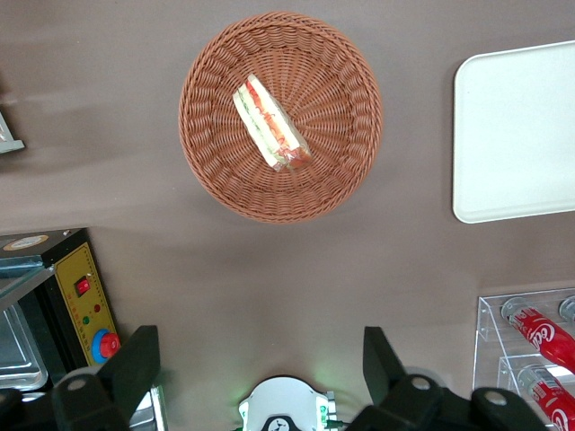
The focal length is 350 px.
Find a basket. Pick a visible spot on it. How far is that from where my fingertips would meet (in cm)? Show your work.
Where the fingertips would meet: at (264, 331), depth ≈ 16.3 cm
Basket: at (337, 162), depth ≈ 55.7 cm
Forward = object depth − fingertip depth = 55.7 − 16.3 = 39.4 cm
Right of the fingertips ≈ 8.8 cm
Down from the fingertips ≈ -14.5 cm
Straight-line distance = √(forward² + right² + down²) = √(39.4² + 8.8² + (-14.5)²) = 42.9 cm
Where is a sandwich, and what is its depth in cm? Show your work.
Pixel: (270, 126)
Edges: (251, 137), (285, 113)
Apparent size = √((285 − 251)² + (137 − 113)²) = 42 px
True size ≈ 5.5 cm
Depth = focal length × true size ÷ apparent size = 350 × 5.5 ÷ 42 = 45.8 cm
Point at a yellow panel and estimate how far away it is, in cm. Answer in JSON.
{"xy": [82, 297], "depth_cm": 58.2}
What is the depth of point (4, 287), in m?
0.456
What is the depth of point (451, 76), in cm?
52.7
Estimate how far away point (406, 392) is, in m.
0.100
